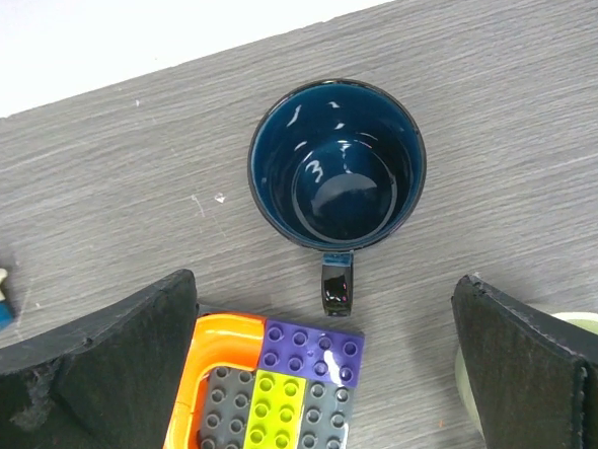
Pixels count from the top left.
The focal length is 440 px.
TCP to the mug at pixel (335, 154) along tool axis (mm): 150
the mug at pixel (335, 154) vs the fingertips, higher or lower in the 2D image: higher
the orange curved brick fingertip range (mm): 147
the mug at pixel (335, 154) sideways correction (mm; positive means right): +6
